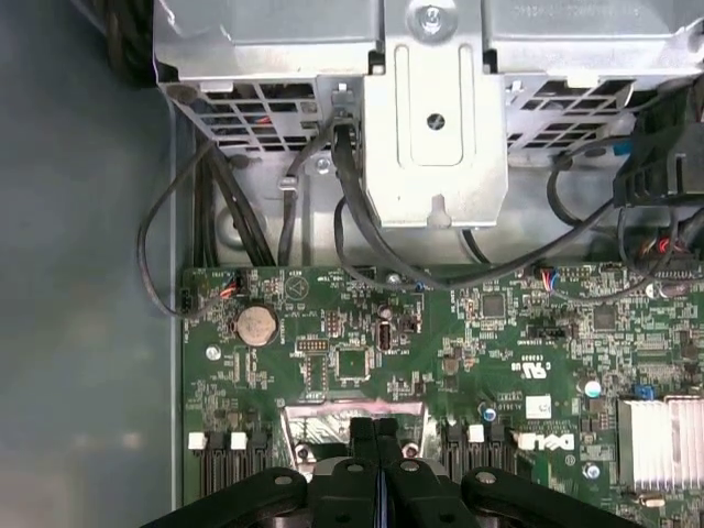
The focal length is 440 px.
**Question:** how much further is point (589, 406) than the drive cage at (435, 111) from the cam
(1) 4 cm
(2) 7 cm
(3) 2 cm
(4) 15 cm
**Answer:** (2)

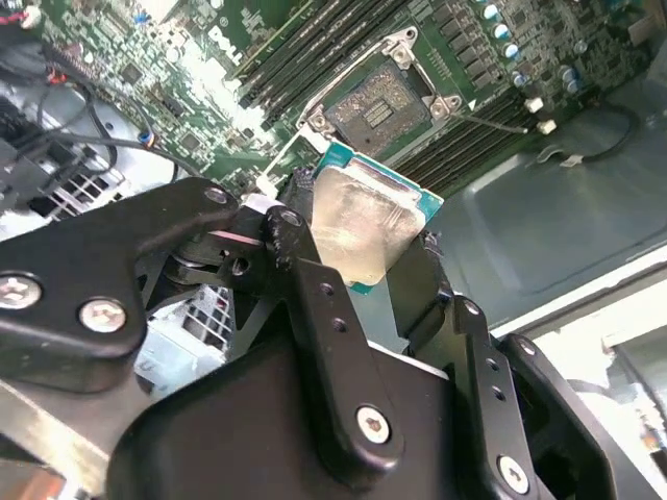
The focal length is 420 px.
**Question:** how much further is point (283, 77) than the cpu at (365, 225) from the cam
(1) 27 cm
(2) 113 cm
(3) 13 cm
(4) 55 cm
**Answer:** (3)

